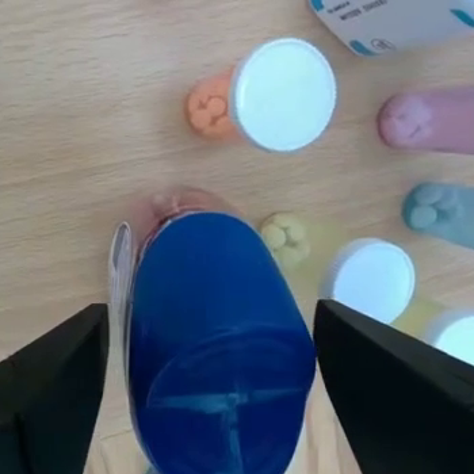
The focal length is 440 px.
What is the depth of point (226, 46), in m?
0.158
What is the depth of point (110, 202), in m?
0.164
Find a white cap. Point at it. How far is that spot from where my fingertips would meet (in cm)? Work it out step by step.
Where the fingertips would meet: pixel (214, 320), depth ≈ 10.9 cm
White cap: pixel (283, 83), depth ≈ 10.4 cm
Forward = object depth - fingertip depth = 10.4 - 10.9 = -0.5 cm
Right of the fingertips ≈ 1.6 cm
Down from the fingertips ≈ -5.7 cm
Distance = sqrt(forward^2 + right^2 + down^2) = sqrt((-0.5)^2 + 1.6^2 + (-5.7)^2) = 5.9 cm
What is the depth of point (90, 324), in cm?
9.1
